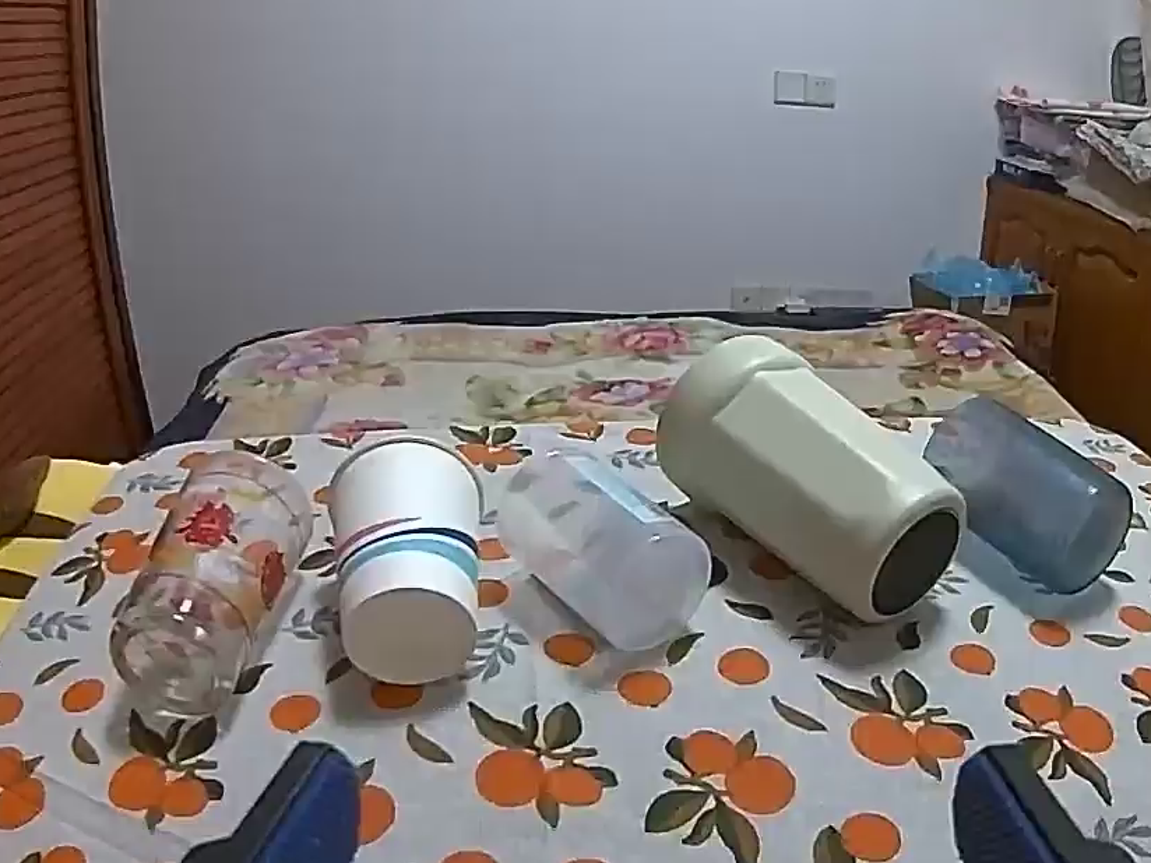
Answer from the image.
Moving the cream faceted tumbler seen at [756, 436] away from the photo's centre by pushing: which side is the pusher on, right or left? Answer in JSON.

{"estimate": "left"}

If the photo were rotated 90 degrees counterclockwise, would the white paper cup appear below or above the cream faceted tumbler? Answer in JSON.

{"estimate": "below"}

